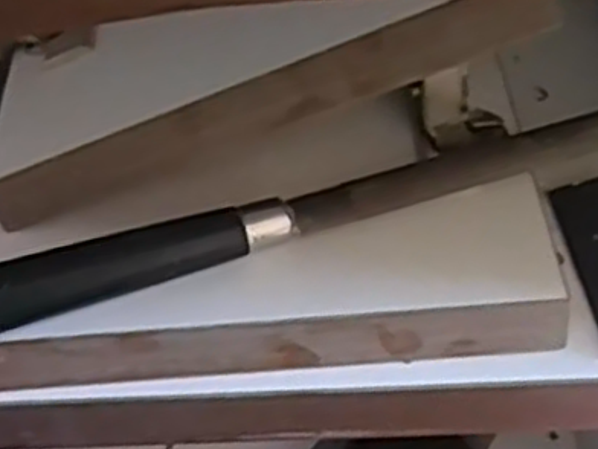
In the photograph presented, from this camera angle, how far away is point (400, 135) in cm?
41.4

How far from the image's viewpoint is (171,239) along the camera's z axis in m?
0.36

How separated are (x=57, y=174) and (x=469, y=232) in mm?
162

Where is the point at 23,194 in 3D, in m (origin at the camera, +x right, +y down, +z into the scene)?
(-0.109, -0.012, 0.379)

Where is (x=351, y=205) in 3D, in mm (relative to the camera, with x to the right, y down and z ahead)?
(21, -7, 377)

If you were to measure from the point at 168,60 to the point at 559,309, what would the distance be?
7.33 inches

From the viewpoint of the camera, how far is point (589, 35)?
0.47 m

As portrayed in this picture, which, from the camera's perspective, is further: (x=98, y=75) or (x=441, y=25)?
(x=98, y=75)

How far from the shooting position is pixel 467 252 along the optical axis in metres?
0.37

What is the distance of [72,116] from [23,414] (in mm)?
125

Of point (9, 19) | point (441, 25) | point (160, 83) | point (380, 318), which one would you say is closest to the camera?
point (9, 19)

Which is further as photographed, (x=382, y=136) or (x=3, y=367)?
(x=382, y=136)

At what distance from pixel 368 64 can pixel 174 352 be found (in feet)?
0.42

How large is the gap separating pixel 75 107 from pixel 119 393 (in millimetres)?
123

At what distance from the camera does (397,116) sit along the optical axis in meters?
0.41

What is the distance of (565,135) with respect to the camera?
39.7 centimetres

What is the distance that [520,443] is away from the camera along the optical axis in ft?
2.63

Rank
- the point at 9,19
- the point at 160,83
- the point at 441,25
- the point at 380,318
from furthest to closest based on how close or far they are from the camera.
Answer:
the point at 160,83 → the point at 380,318 → the point at 441,25 → the point at 9,19

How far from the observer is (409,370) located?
365mm

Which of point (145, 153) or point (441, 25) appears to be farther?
point (145, 153)

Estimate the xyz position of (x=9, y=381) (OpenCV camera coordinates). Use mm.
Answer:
(-110, 60, 362)

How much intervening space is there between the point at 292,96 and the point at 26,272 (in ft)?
0.38

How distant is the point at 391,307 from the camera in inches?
14.11
